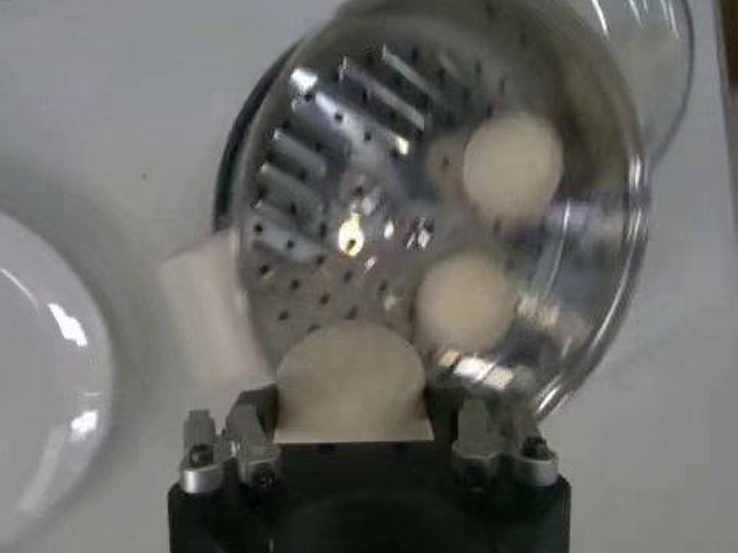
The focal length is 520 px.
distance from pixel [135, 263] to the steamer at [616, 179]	385 mm
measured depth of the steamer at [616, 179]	354 mm
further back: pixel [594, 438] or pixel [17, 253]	pixel [594, 438]
